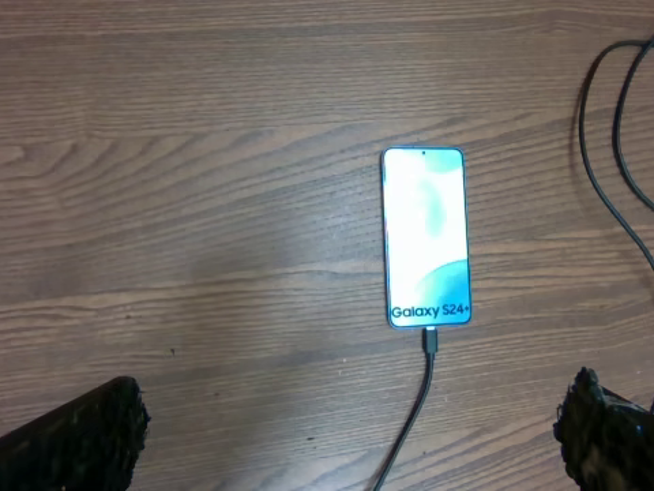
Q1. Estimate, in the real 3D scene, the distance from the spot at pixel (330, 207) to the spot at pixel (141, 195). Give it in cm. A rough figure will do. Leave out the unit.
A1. 16

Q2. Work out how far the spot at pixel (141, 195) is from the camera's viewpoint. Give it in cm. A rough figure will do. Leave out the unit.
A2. 38

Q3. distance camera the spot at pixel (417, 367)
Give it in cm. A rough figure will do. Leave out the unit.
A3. 39

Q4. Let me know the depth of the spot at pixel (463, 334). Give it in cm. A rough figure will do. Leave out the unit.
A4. 39

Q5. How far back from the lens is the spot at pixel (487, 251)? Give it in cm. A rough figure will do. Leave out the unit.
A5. 40

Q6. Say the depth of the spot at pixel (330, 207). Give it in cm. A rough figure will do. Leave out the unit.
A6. 39

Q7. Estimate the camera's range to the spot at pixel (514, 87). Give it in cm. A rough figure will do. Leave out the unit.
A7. 41

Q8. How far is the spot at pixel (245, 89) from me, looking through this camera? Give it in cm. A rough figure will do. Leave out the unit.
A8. 39

